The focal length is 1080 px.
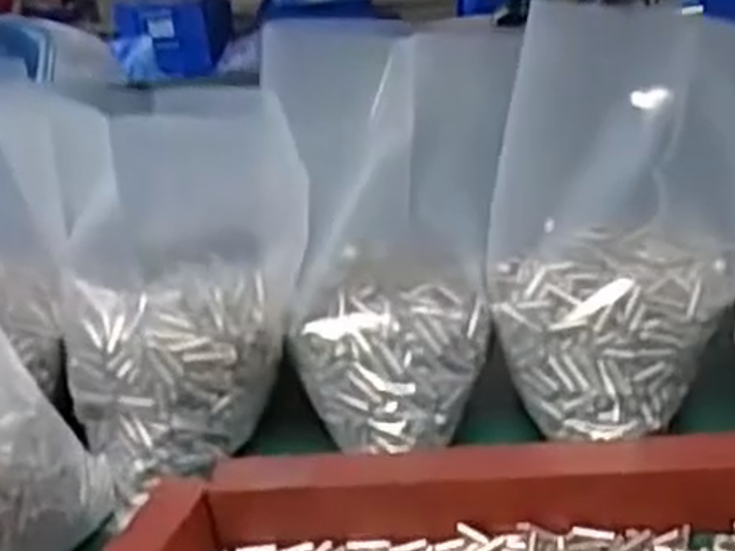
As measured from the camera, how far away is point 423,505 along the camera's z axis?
523 millimetres

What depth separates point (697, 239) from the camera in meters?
0.553

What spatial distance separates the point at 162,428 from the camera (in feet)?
1.829

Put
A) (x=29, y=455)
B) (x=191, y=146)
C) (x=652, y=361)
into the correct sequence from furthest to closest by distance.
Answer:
(x=191, y=146) → (x=652, y=361) → (x=29, y=455)

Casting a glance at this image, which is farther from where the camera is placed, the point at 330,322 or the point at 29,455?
the point at 330,322

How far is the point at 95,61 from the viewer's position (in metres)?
1.104

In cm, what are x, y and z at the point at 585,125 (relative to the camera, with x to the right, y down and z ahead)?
(10.6, -7.3, 52.8)

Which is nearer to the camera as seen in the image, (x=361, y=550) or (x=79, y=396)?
(x=361, y=550)

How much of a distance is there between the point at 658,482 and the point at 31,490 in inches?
11.38

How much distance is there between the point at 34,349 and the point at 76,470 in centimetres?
8.4

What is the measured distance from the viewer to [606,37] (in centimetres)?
50.2

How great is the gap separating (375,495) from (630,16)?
25.6 cm

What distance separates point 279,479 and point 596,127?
0.232 meters

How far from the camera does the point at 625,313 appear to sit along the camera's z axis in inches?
20.89

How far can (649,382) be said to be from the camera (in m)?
0.532

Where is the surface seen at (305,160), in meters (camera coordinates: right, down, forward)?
(-0.030, -0.055, 0.530)

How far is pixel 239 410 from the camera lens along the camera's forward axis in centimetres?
57.2

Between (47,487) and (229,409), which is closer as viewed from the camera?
(47,487)

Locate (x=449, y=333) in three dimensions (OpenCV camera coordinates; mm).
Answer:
(42, 30, 552)

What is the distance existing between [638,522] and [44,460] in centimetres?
27.4

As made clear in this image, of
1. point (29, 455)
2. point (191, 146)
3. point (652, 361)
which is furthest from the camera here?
point (191, 146)

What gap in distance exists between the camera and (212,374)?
550 mm
